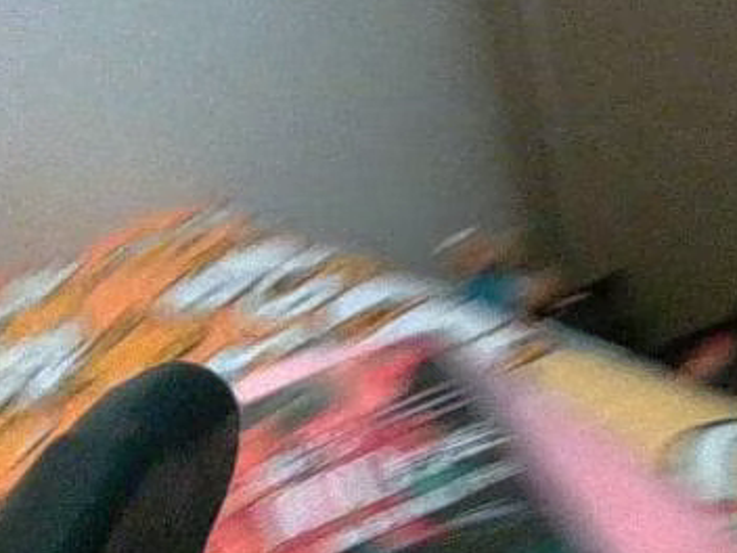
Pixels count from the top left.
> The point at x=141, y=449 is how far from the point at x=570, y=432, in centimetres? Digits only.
26.2
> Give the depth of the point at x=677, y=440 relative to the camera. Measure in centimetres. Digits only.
47.2
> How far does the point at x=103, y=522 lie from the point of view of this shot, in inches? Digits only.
2.7
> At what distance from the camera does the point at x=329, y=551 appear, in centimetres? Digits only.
27.1
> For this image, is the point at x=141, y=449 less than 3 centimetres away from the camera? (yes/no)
No
